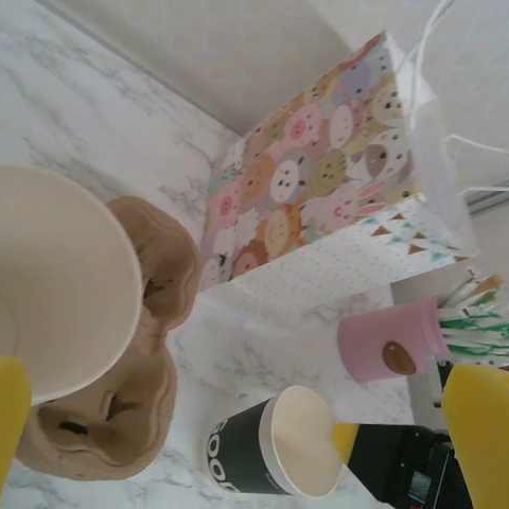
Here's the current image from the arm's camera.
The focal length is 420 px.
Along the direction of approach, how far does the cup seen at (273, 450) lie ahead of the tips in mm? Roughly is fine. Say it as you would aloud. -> one hundred thirty-five millimetres
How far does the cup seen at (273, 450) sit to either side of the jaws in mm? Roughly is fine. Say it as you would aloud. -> right twenty-eight millimetres
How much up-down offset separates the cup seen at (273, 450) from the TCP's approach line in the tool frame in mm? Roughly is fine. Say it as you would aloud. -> down two hundred eighteen millimetres
